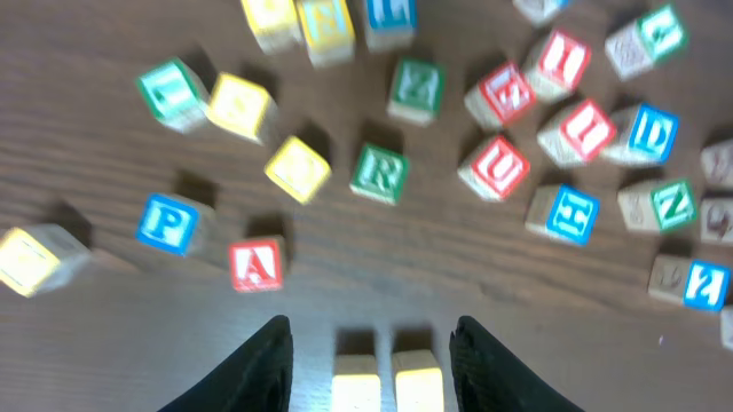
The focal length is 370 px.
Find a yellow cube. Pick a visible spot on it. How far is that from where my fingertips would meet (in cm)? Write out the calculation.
Where the fingertips would meet: at (365, 337), depth ~ 9.5 cm
Yellow cube: at (243, 108), depth ~ 22.7 cm
Ahead = object depth - fingertip depth = 22.7 - 9.5 = 13.2 cm
Right of the fingertips ~ -7.6 cm
Down from the fingertips ~ -9.4 cm
Total distance = sqrt(ahead**2 + right**2 + down**2) = sqrt(13.2**2 + (-7.6)**2 + (-9.4)**2) = 17.9 cm
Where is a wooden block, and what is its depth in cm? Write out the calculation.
Pixel: (44, 253)
Edge pixels: (7, 232), (67, 283)
Apparent span = sqrt((67 - 7)**2 + (283 - 232)**2) = 79 px
Physical span ~ 4.7 cm
Distance from the camera = focal length * physical span / apparent span = 370 * 4.7 / 79 = 22.0 cm
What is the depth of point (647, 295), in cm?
28.1
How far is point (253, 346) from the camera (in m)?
0.07
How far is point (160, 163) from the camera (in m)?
0.25
